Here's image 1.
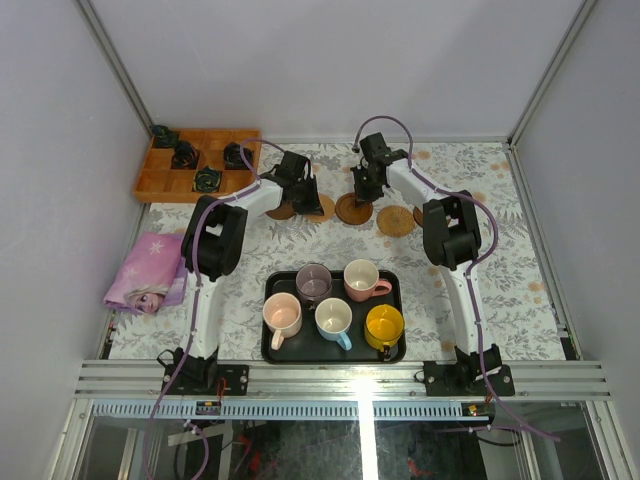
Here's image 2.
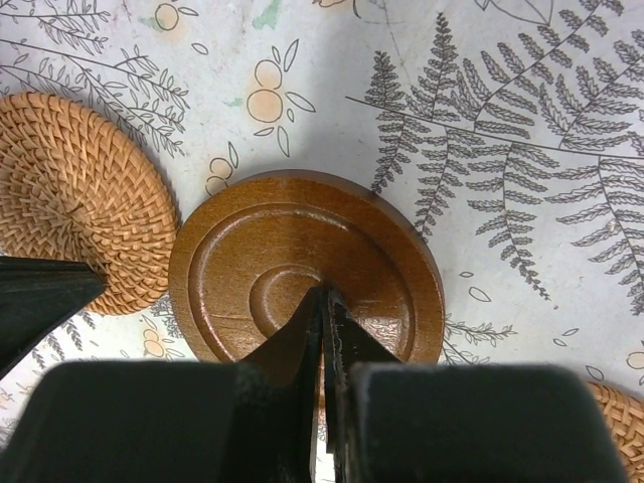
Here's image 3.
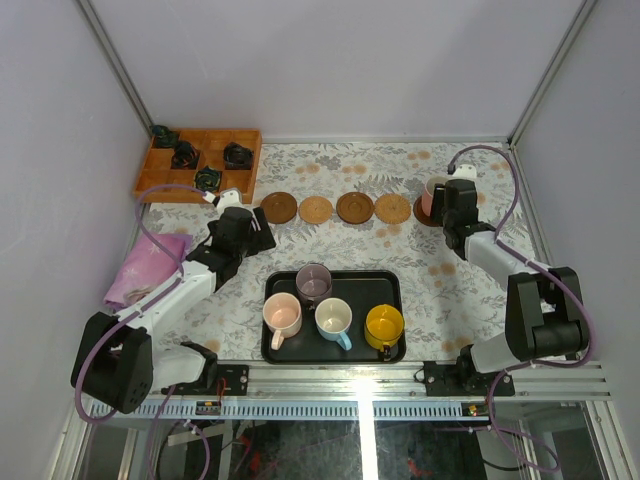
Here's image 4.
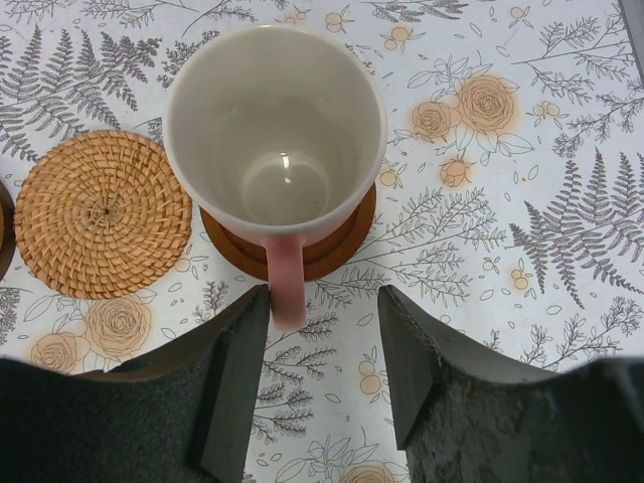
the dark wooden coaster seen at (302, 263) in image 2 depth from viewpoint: 14.4cm
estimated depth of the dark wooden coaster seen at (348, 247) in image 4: 24.2cm
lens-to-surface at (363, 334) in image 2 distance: 9.6cm
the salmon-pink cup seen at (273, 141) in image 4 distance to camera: 21.3cm
